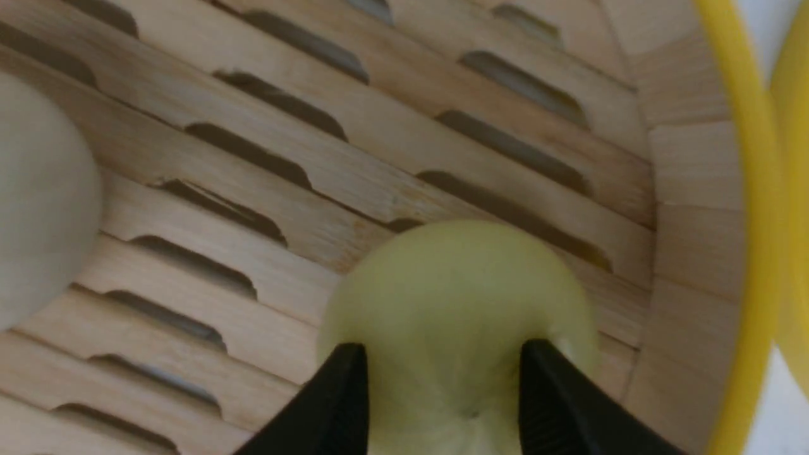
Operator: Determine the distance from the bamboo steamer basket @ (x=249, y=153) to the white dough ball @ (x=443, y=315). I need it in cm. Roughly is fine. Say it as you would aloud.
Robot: six centimetres
